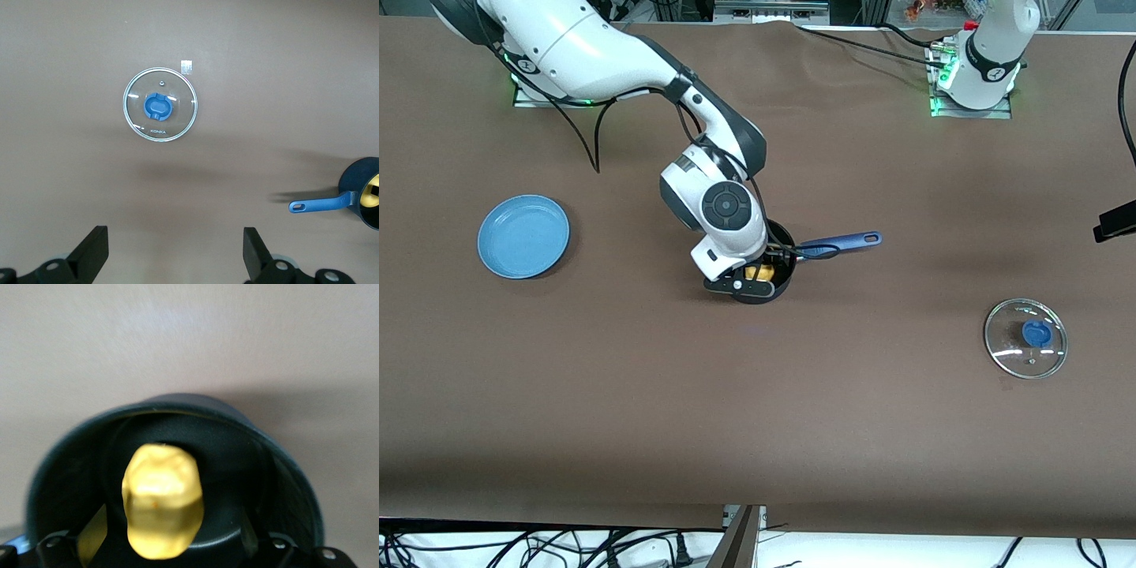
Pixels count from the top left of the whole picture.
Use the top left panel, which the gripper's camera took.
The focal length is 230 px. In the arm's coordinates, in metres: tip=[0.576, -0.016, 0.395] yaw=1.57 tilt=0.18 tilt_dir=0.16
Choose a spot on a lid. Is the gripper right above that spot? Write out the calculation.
Lid: at (159, 106)
Going straight down, the gripper lands at: (182, 127)
Offset right in the image ~ -0.044 m
Offset up in the image ~ 0.057 m
Image right, in the arm's axes = (cos(yaw), sin(yaw)) = (cos(1.57), sin(1.57)) = (0.001, 1.000)
Image up, in the arm's axes = (-sin(yaw), cos(yaw)) = (-1.000, 0.001)
Move = offset right * image right + offset up * image up = -0.044 * (0.001, 1.000) + 0.057 * (-1.000, 0.001) = (-0.057, -0.044) m
New position = tip + move = (0.576, -0.016) + (-0.057, -0.044) = (0.519, -0.060) m
Distance to move = sqrt((-0.057)**2 + (-0.044)**2) = 0.072 m
Lined up (within 0.02 m)? 0.072 >= 0.02, so no
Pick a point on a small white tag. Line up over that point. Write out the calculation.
Small white tag: at (186, 67)
Going straight down, the gripper lands at: (182, 127)
Offset right in the image ~ 0.016 m
Offset up in the image ~ 0.136 m
Image right, in the arm's axes = (cos(yaw), sin(yaw)) = (cos(1.57), sin(1.57)) = (0.001, 1.000)
Image up, in the arm's axes = (-sin(yaw), cos(yaw)) = (-1.000, 0.001)
Move = offset right * image right + offset up * image up = 0.016 * (0.001, 1.000) + 0.136 * (-1.000, 0.001) = (-0.136, 0.016) m
New position = tip + move = (0.576, -0.016) + (-0.136, 0.016) = (0.440, 0.000) m
Distance to move = sqrt((-0.136)**2 + 0.016**2) = 0.137 m
Already lined up (within 0.02 m)? 0.137 >= 0.02, so no
